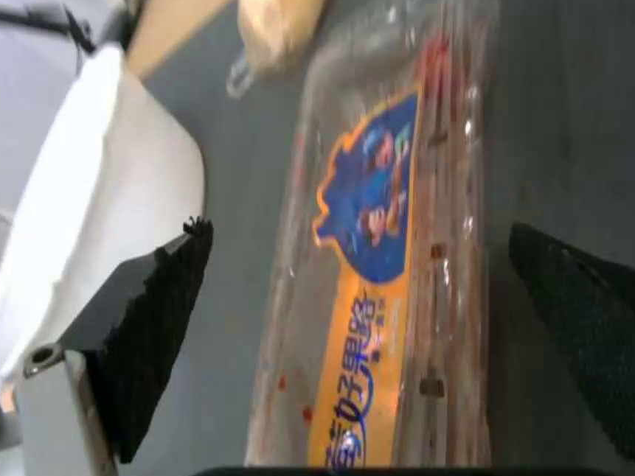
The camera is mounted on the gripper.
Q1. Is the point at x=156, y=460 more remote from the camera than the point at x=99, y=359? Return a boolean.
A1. True

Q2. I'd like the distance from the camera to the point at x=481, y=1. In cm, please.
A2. Roughly 17.9cm.

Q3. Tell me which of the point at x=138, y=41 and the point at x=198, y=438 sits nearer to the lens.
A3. The point at x=198, y=438 sits closer.

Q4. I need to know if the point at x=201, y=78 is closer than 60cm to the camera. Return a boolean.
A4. True

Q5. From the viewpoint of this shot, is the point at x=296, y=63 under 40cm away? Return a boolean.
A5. True

